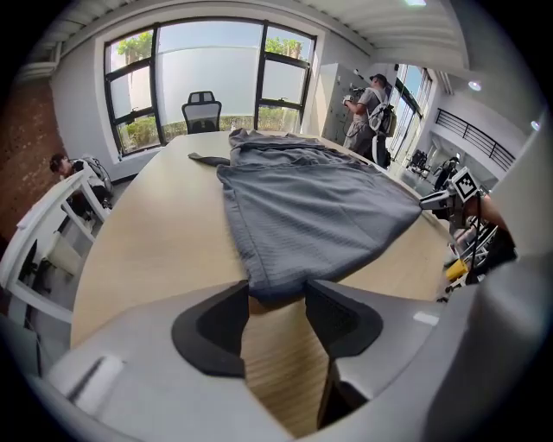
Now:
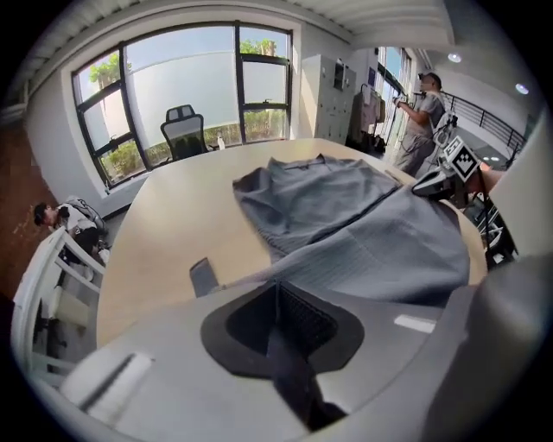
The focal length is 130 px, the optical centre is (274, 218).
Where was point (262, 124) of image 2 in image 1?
[276, 121]
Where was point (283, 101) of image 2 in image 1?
[298, 102]
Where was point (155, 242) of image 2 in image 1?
[180, 163]
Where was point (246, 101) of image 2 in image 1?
[263, 96]
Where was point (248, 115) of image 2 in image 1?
[263, 110]
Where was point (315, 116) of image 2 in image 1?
[324, 120]
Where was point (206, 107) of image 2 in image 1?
[225, 96]
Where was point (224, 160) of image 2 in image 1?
hidden
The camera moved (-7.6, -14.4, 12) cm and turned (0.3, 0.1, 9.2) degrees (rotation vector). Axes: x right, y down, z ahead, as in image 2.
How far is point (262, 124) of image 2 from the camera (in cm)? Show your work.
Match in image 1: (276, 121)
Lens distortion: too large to triangulate
Depth ≈ 206.8 cm
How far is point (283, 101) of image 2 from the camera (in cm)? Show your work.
Match in image 1: (298, 102)
Lens distortion: too large to triangulate
Depth ≈ 190.5 cm
